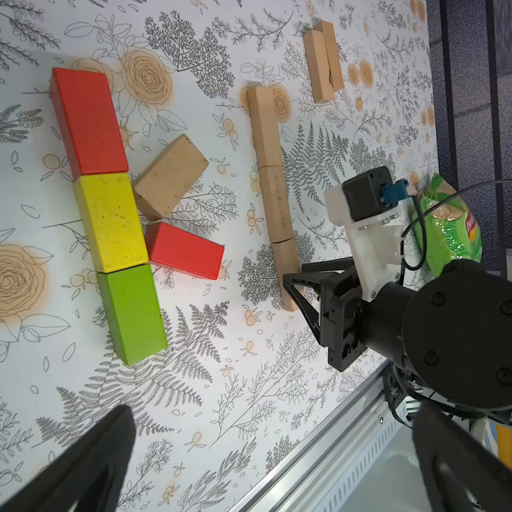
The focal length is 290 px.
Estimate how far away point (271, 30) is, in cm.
32.1
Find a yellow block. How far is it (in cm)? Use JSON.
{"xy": [104, 196], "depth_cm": 18.6}
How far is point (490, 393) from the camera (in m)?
0.122
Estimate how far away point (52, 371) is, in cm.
19.1
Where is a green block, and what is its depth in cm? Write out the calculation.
Pixel: (127, 286)
Opposite edges: (123, 270), (142, 359)
Size in pixels = √((142 − 123)² + (359 − 270)²) = 91 px
Real size ≈ 6.0 cm
Distance from the camera = focal length × real size / size in pixels = 290 × 6.0 / 91 = 19.1 cm
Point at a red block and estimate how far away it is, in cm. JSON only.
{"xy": [79, 89], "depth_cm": 17.8}
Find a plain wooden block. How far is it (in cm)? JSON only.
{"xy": [178, 166], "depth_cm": 21.9}
